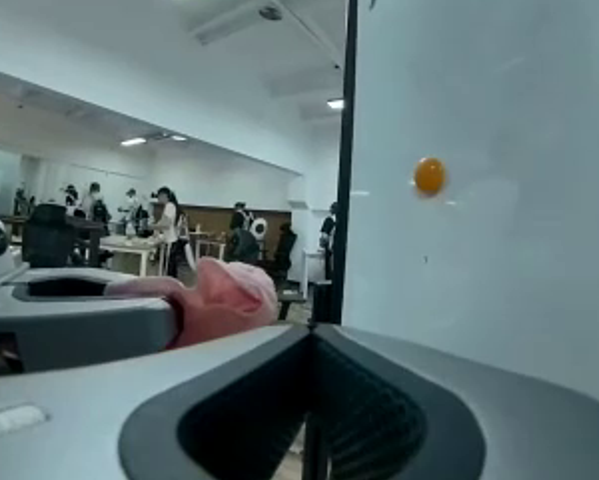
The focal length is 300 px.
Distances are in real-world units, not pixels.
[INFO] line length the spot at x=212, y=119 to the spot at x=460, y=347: 4.0 metres.
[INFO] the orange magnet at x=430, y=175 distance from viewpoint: 0.3 metres.
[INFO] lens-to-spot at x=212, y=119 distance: 3.7 metres.
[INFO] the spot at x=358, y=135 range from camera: 0.3 metres.
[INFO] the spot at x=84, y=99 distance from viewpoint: 2.5 metres.
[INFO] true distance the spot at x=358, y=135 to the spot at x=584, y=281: 0.3 metres.
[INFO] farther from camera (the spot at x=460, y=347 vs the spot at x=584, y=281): The spot at x=460, y=347.
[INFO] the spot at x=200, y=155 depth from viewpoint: 5.0 metres.
